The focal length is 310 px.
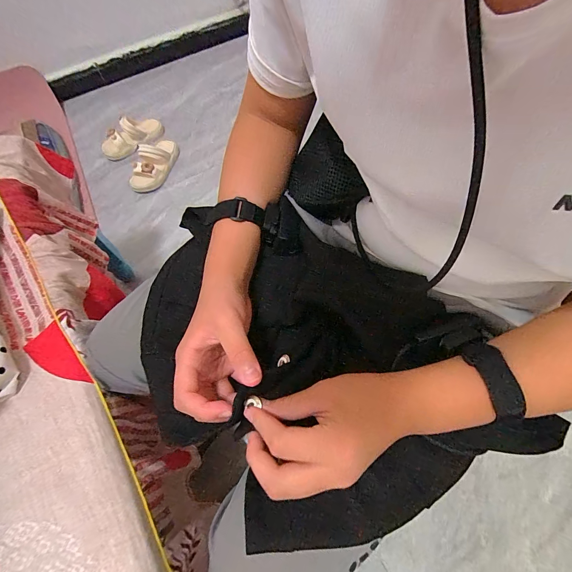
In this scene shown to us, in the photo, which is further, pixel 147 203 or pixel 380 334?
pixel 147 203

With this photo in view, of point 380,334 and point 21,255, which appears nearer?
point 380,334

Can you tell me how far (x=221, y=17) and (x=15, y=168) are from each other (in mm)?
1387

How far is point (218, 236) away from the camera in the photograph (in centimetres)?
35.6

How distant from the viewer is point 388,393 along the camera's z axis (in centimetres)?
25.9

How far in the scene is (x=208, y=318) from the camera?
297mm

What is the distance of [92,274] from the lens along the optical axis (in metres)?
0.513

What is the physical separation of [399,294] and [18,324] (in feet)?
1.590

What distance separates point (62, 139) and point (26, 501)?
132.6 centimetres

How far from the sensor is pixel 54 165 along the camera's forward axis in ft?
2.132

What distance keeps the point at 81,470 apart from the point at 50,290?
24.4 centimetres

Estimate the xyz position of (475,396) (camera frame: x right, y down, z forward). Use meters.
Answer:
(0.152, 0.089, 0.251)

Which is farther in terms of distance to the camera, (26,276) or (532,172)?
(26,276)

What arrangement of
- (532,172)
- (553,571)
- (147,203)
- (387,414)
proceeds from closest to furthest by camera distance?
(532,172), (387,414), (553,571), (147,203)

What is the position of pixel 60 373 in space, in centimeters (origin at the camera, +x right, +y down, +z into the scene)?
(-28.8, 11.2, 40.0)

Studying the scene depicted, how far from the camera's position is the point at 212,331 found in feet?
0.947

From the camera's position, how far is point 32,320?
16.61 inches

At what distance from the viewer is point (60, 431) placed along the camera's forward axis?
362 mm

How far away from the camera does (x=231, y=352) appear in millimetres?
276

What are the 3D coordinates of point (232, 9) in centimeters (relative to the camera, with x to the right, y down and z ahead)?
(-25.0, -128.3, 145.5)

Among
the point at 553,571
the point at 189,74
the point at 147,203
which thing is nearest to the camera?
the point at 553,571

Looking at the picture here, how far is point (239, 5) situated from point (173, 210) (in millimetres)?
1099

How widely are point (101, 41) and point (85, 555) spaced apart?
175.1 centimetres
